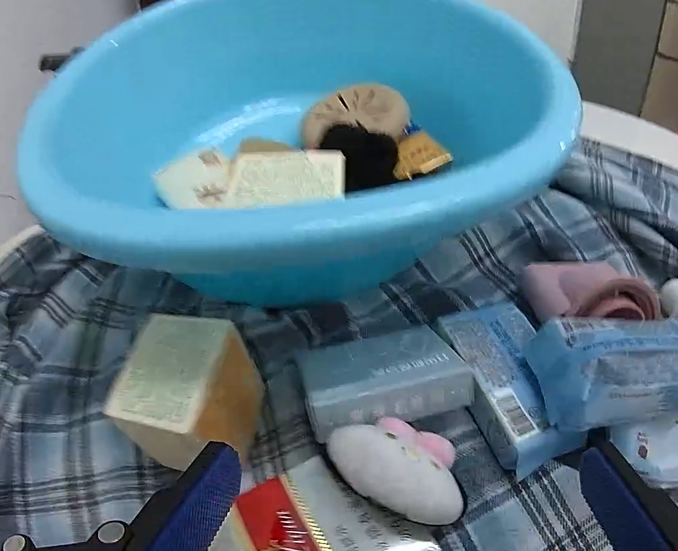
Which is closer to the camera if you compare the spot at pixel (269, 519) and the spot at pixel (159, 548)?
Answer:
Closer: the spot at pixel (159, 548)
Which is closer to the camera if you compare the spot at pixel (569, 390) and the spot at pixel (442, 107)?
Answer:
Closer: the spot at pixel (569, 390)
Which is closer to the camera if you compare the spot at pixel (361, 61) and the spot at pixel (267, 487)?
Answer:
Closer: the spot at pixel (267, 487)
